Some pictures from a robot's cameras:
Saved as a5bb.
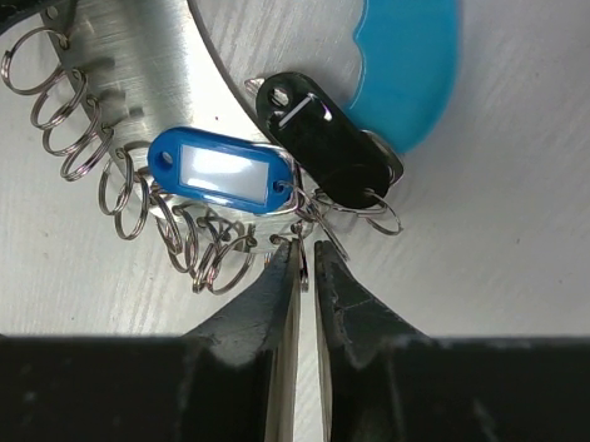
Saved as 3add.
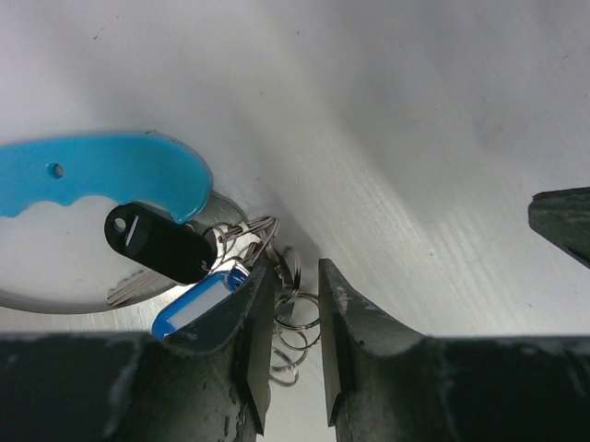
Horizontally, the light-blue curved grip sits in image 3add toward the left.
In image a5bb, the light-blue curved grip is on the right.
